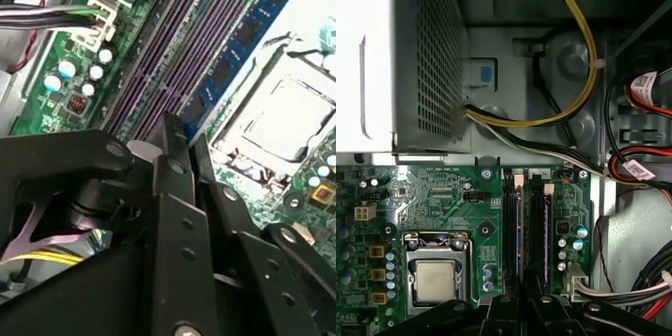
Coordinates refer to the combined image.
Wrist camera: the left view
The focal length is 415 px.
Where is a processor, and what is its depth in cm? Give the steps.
Position in the image: (283, 116)
Endpoints: (268, 153), (311, 90)
Apparent span = sqrt((311 - 268)^2 + (153 - 90)^2) = 76 px
Physical span: about 3.7 cm
Distance from the camera = focal length * physical span / apparent span = 415 * 3.7 / 76 = 20.2 cm
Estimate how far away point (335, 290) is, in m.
0.107
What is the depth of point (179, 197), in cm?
11.3
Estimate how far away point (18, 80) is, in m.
0.207
